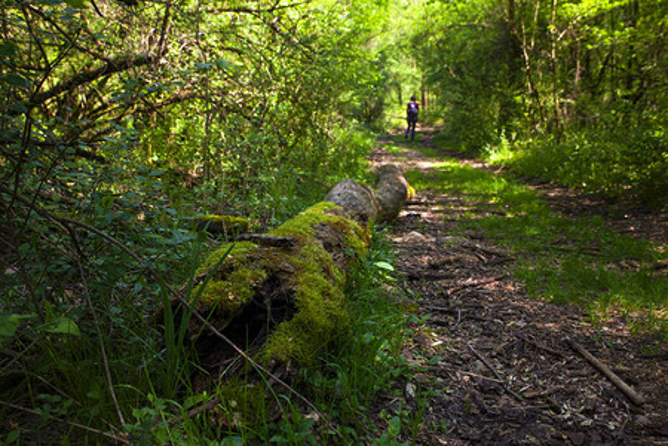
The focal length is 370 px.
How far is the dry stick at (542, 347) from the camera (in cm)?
298.8
